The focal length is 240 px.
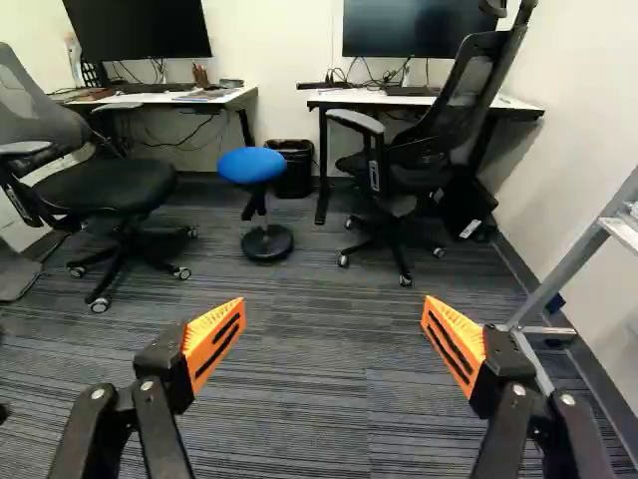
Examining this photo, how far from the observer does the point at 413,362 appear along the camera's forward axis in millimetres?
987

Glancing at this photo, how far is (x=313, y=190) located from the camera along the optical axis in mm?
2121

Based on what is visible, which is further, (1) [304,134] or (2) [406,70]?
(1) [304,134]

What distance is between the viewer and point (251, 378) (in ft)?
3.071

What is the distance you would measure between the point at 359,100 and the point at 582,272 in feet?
4.321

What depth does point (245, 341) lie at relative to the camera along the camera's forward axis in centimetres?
105.3

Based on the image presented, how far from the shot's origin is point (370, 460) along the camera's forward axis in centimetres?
74.8

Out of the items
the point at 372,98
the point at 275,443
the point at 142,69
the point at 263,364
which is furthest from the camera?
the point at 142,69

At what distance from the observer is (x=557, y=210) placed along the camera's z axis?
43.82 inches

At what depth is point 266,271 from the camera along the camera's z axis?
4.521 ft

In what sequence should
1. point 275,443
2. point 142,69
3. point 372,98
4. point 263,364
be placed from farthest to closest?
1. point 142,69
2. point 372,98
3. point 263,364
4. point 275,443

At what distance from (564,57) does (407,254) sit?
4.047 feet

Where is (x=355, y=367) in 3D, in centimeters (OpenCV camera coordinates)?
(11.5, 48.5, 97.1)

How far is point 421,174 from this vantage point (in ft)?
3.453

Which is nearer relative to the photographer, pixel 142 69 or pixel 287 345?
pixel 287 345

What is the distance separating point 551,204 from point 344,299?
44.64 inches

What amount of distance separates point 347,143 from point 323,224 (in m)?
0.722

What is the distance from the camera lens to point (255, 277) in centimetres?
134.1

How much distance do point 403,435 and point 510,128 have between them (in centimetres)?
178.6

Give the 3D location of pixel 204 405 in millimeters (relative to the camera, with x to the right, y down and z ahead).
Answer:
(-453, 575, 862)

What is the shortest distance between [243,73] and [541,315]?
2.337 m

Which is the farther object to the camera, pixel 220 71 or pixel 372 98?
pixel 220 71

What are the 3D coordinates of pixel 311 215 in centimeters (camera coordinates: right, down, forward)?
(-12.4, -27.3, 183.5)
